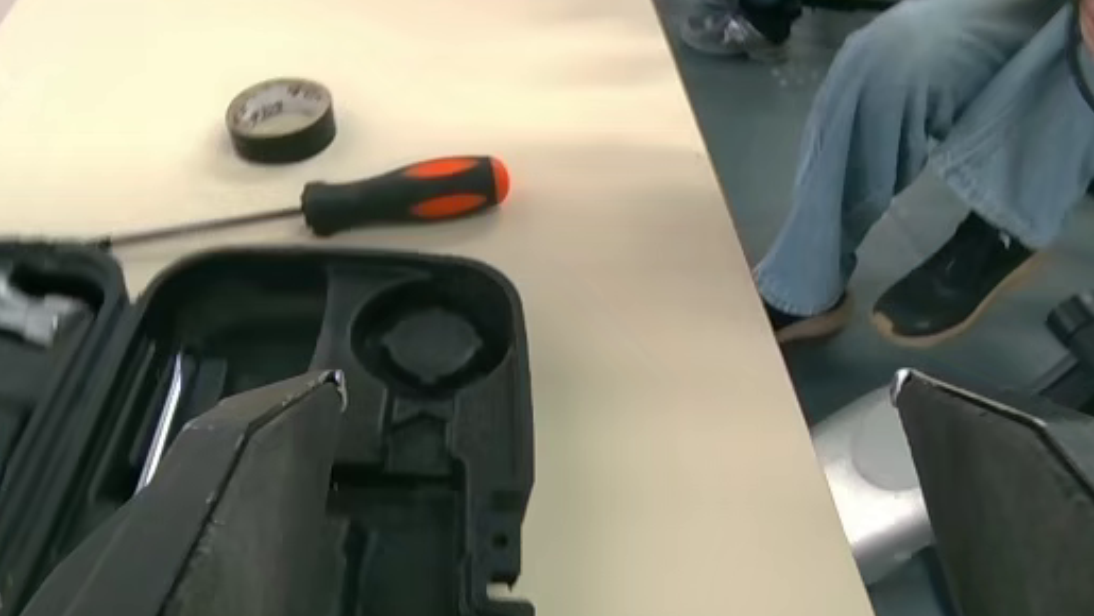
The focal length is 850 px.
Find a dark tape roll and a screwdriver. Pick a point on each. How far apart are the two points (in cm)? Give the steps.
Dark tape roll: at (283, 122), depth ≈ 40.4 cm
Screwdriver: at (453, 185), depth ≈ 37.0 cm
Difference in the image plane ≈ 9.3 cm
Depth difference = 40.4 − 37.0 = 3.4 cm
Distance = √(difference in the image plane² + depth difference²) = √(9.3² + 3.4²) = 9.9 cm
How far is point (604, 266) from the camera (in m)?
0.362
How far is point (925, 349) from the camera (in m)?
1.212
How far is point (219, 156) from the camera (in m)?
0.406
